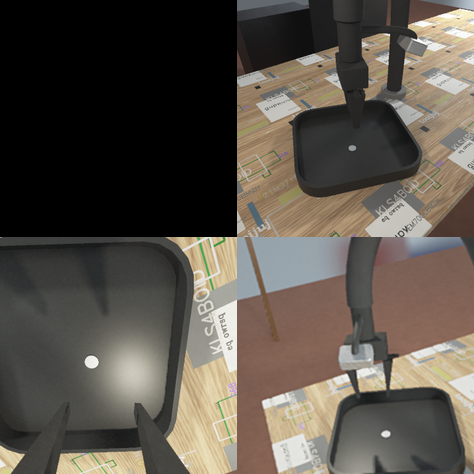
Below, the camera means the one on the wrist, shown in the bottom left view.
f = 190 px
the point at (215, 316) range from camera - 27.7 cm
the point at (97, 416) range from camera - 32.3 cm
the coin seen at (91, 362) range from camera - 28.2 cm
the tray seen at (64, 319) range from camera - 25.8 cm
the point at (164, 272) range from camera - 24.7 cm
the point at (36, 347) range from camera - 26.9 cm
